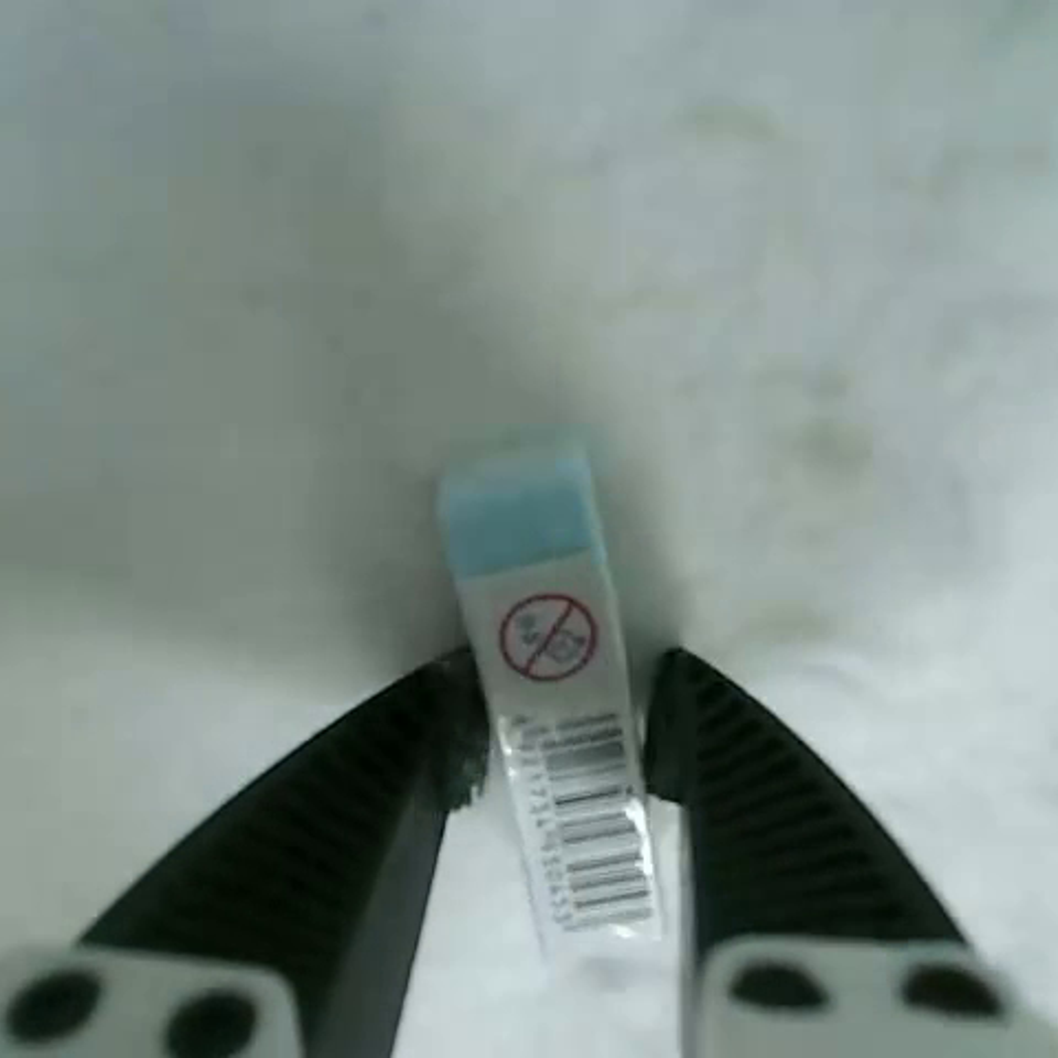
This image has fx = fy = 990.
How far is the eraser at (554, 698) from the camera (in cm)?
13.8
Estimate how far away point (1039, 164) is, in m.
0.122
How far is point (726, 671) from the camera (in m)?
0.143
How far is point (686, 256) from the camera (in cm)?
12.3
